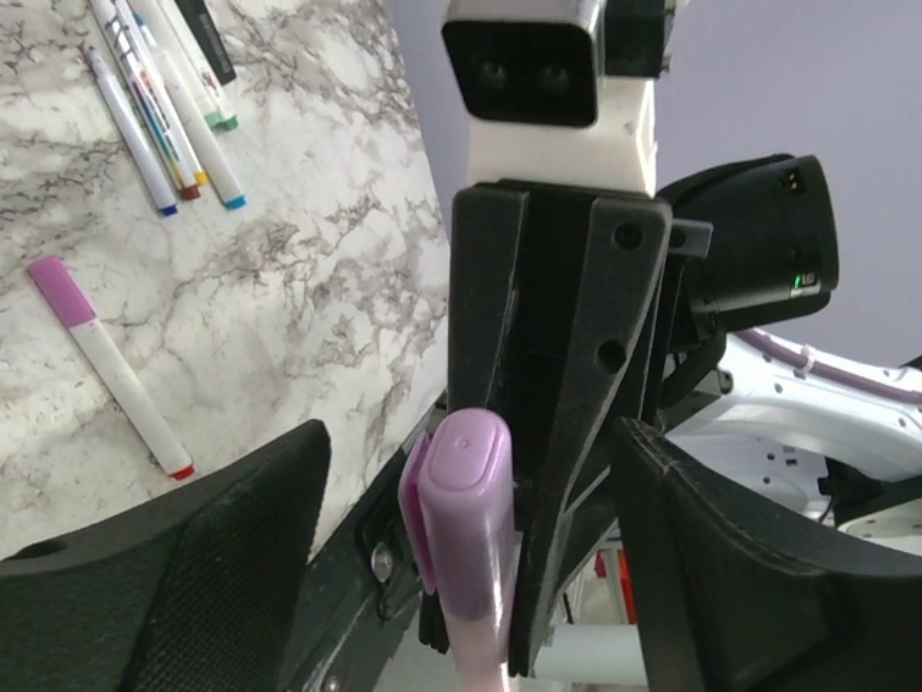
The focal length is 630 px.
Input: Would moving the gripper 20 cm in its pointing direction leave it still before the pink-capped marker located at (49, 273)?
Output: nope
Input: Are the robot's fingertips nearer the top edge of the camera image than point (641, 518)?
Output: yep
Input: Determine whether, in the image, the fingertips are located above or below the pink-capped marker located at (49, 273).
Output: below
